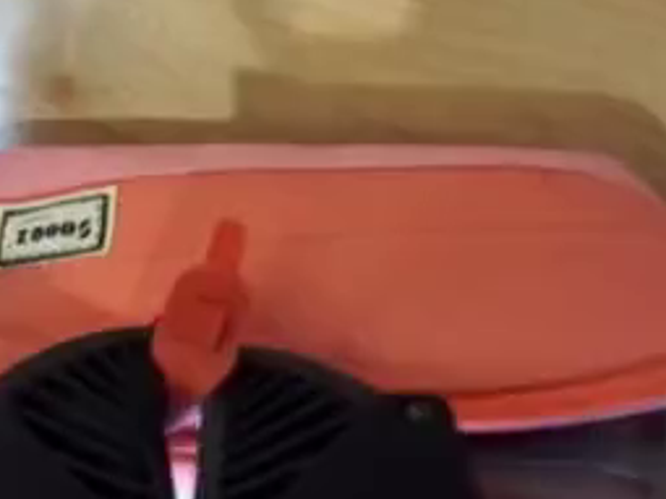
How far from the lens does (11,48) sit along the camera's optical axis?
27.6 centimetres

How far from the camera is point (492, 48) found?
0.871 feet

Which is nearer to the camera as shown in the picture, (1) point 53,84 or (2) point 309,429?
(2) point 309,429

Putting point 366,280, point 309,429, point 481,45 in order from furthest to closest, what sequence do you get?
1. point 481,45
2. point 366,280
3. point 309,429

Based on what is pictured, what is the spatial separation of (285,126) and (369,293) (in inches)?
2.96

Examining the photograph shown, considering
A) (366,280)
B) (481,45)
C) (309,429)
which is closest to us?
(309,429)

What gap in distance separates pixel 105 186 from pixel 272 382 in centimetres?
10.9

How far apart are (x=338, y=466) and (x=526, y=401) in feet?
0.310

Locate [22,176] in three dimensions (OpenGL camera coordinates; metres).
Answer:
(-0.087, 0.021, -0.259)

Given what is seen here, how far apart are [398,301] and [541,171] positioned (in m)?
0.049

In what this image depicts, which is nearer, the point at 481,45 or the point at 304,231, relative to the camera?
the point at 304,231

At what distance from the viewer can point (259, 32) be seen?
0.268m

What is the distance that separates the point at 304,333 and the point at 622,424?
0.078 m

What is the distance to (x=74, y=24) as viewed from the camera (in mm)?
271

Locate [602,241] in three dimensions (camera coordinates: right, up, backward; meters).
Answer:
(0.062, 0.002, -0.237)

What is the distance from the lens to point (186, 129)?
0.933ft

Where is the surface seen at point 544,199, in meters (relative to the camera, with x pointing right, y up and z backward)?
(0.049, 0.012, -0.239)

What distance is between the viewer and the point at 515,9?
0.260 metres

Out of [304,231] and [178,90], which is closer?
[304,231]

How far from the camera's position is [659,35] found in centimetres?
26.1

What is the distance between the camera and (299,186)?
9.37 inches

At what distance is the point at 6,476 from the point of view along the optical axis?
127 mm
